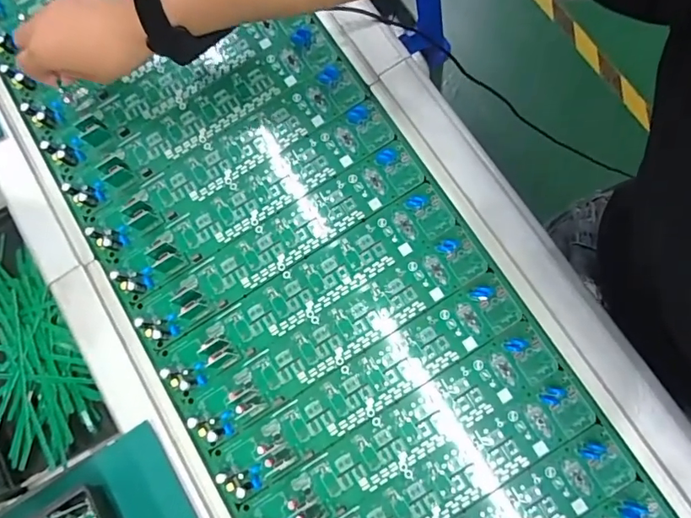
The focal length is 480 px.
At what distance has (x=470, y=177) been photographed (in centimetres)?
40.4

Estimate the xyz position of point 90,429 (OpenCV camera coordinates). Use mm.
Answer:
(-261, 176, 513)

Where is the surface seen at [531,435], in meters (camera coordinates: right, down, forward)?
(0.146, 0.138, 0.367)

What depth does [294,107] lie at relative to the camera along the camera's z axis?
0.453 m

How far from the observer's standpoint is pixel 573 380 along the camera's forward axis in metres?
0.372

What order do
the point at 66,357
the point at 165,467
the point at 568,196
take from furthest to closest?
the point at 568,196 → the point at 66,357 → the point at 165,467

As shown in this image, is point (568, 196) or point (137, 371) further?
point (568, 196)

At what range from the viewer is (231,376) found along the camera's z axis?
1.352 ft

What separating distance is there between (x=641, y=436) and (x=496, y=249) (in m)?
0.178

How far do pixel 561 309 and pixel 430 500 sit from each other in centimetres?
18.2

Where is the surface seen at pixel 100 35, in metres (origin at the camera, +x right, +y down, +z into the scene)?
(-0.188, -0.173, 0.385)

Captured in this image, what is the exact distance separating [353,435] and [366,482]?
37 mm

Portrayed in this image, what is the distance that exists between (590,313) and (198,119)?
387 mm

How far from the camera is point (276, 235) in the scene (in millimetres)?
430

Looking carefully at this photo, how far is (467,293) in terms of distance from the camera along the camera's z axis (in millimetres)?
397

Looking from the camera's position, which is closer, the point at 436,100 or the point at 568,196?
the point at 436,100

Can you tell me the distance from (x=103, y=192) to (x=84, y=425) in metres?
0.243

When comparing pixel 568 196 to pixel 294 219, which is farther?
pixel 568 196

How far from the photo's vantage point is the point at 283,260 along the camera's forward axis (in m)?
0.426

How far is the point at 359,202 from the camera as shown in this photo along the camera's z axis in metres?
0.425

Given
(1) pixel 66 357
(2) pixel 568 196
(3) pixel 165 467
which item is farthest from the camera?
(2) pixel 568 196

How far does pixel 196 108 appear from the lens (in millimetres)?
467

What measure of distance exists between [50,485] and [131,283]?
0.547 feet
